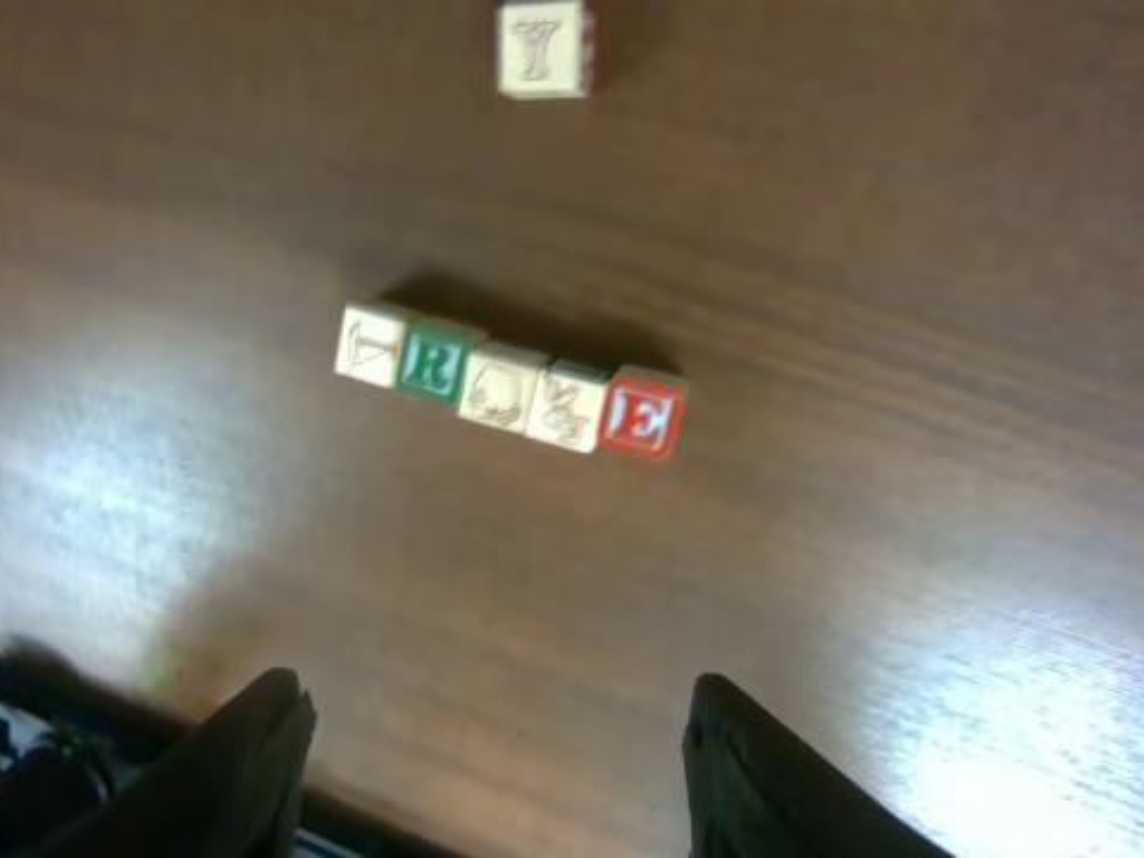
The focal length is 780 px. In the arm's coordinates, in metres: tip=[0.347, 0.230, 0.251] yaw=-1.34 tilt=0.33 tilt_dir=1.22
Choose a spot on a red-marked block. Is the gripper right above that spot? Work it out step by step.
Red-marked block: pixel (649, 394)
Going straight down, the gripper lands at: (656, 369)
Error right in the picture ≈ -0.001 m
Error up in the picture ≈ -0.007 m
Picture right, in the arm's axes = (cos(yaw), sin(yaw)) = (cos(-1.34), sin(-1.34)) = (0.229, -0.973)
Picture up, in the arm's axes = (-sin(yaw), cos(yaw)) = (0.973, 0.229)
Move = error right × picture right + error up × picture up = -0.001 × (0.229, -0.973) + (-0.007) × (0.973, 0.229) = (-0.007, -0.001) m
New position = tip + move = (0.347, 0.230) + (-0.007, -0.001) = (0.340, 0.229) m
Distance to move = √((-0.007)² + (-0.001)²) = 0.007 m
Lined up (within 0.02 m)? 0.007 < 0.02, so yes
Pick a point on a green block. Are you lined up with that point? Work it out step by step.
Green block: pixel (437, 346)
Going straight down, the gripper lands at: (656, 369)
Error right in the picture ≈ -0.092 m
Error up in the picture ≈ 0.008 m
Picture right, in the arm's axes = (cos(yaw), sin(yaw)) = (cos(-1.34), sin(-1.34)) = (0.229, -0.973)
Picture up, in the arm's axes = (-sin(yaw), cos(yaw)) = (0.973, 0.229)
Move = error right × picture right + error up × picture up = -0.092 × (0.229, -0.973) + 0.008 × (0.973, 0.229) = (-0.013, 0.091) m
New position = tip + move = (0.347, 0.230) + (-0.013, 0.091) = (0.334, 0.321) m
Distance to move = √((-0.013)² + 0.091²) = 0.092 m
Lined up (within 0.02 m)? 0.092 ≥ 0.02, so no
